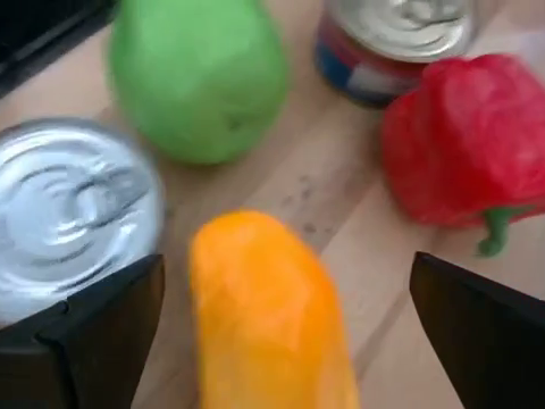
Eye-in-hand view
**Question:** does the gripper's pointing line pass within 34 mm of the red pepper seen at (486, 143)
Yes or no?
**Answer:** No.

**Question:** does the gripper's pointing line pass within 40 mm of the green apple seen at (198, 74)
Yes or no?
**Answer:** No.

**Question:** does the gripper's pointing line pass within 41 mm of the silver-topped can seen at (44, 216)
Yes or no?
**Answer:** No.

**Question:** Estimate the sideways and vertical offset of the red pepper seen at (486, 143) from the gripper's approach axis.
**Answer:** Move the gripper 7.8 cm to the right and 3.0 cm up.

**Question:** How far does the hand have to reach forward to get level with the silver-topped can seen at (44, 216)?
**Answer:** Approximately 2.6 cm.

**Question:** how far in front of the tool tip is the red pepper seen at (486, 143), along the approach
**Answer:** 4.1 cm more.

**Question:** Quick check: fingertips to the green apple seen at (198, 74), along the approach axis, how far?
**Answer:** About 4.4 cm, forward only.

